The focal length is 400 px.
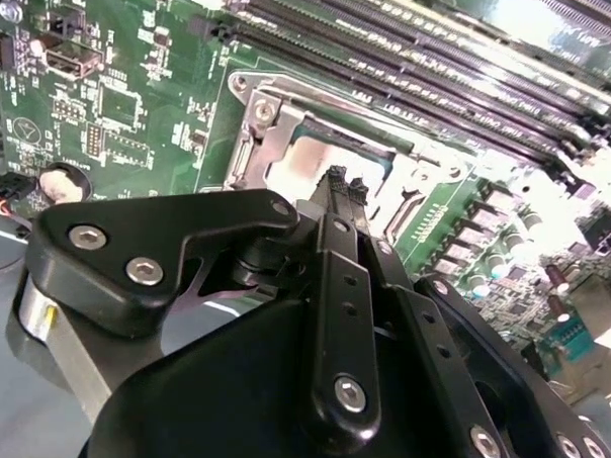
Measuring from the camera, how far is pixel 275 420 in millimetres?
61

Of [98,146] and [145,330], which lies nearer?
[145,330]

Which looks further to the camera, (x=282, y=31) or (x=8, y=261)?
(x=8, y=261)

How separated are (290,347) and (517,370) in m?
0.057

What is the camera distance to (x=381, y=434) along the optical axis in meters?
0.067

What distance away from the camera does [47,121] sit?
0.570ft

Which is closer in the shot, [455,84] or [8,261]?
[455,84]

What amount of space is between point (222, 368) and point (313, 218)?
0.067 meters

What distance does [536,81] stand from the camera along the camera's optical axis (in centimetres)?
14.1

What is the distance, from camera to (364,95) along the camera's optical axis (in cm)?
15.0

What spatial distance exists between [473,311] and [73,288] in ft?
0.327

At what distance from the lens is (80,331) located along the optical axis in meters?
0.069

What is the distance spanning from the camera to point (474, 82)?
144mm

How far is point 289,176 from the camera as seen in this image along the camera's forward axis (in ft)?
0.554

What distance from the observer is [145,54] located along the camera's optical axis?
0.152 m

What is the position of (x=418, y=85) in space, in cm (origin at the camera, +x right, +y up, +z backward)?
(4.1, 5.3, -14.6)

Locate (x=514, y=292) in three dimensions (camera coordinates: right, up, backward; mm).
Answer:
(107, -33, -205)

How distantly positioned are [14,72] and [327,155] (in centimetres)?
13.2

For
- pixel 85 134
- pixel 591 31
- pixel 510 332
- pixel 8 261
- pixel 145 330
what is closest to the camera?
pixel 145 330

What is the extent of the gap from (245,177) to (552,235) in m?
0.141

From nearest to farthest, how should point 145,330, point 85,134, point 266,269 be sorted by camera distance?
point 145,330, point 266,269, point 85,134

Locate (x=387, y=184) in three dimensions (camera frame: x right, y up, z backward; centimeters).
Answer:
(3.4, 1.9, -16.7)

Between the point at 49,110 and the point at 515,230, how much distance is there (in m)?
0.212
